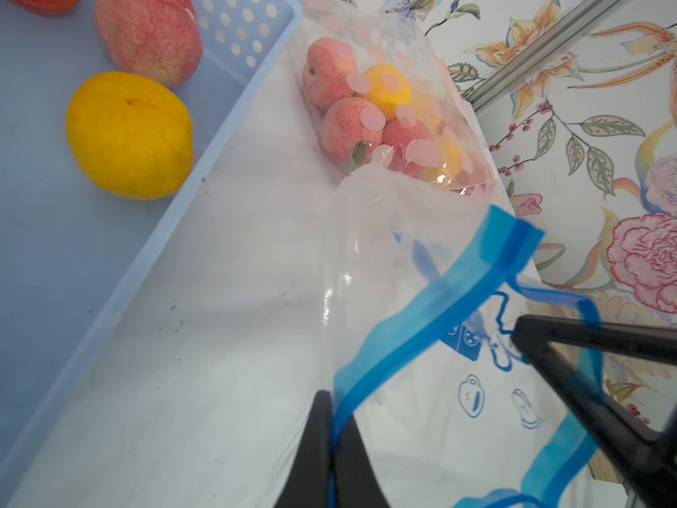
If the lens is focused on the pink peach seen at (344, 129), should I tell the photographer to turn the focus farther or nearer to sharpen the yellow citrus seen at (129, 128)?
nearer
Under the convention that brightness falls off with distance from the lens in a depth image, which object shows up more dimly, the pink peach seen at (344, 129) or the yellow citrus seen at (129, 128)?
the pink peach
Gripper yanks the yellow citrus seen at (129, 128) sideways, camera view: which way does it go, right or left?
right
Would a gripper moving from the yellow citrus seen at (129, 128) to the pink peach seen at (344, 129) need to go rightward in the frame?
yes
